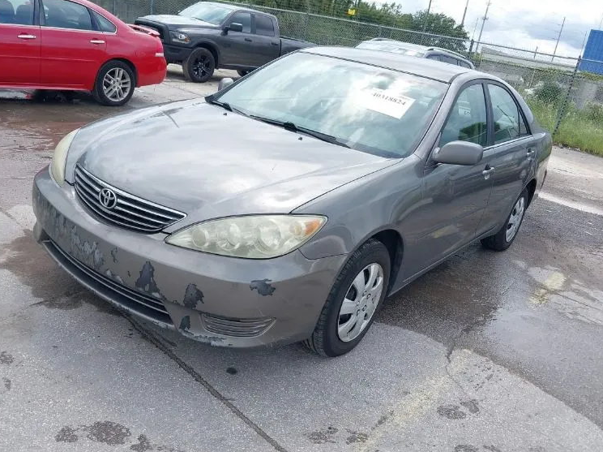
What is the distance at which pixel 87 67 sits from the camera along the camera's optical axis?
27.8 feet

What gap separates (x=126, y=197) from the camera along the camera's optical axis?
2.92 meters

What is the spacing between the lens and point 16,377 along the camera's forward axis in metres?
2.77

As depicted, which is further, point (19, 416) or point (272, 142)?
point (272, 142)

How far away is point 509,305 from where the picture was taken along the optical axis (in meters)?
4.56

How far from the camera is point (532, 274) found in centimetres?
530

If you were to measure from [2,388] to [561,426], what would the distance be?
271 centimetres

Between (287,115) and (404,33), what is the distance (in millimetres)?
17147

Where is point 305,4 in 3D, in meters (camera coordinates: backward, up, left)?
(-38.05, 13.92, -0.28)

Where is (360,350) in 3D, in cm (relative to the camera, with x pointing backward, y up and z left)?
(-352, -72, -34)

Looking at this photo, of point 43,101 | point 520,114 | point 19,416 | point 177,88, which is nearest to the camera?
point 19,416

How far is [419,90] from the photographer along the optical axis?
4.05m

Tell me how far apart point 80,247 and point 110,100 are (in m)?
6.54

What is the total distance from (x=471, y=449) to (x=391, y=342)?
950 mm

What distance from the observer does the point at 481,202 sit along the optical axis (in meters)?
4.36

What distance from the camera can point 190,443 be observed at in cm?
256

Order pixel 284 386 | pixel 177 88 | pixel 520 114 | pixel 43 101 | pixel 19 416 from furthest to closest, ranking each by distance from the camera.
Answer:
1. pixel 177 88
2. pixel 43 101
3. pixel 520 114
4. pixel 284 386
5. pixel 19 416

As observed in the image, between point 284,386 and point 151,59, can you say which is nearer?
point 284,386

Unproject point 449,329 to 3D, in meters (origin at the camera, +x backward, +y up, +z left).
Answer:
(-3.98, -0.68, -0.97)

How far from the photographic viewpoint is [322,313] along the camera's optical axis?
120 inches

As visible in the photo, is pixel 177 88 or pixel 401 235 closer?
pixel 401 235

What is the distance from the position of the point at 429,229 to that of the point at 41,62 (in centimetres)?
633

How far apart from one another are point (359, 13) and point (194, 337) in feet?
149
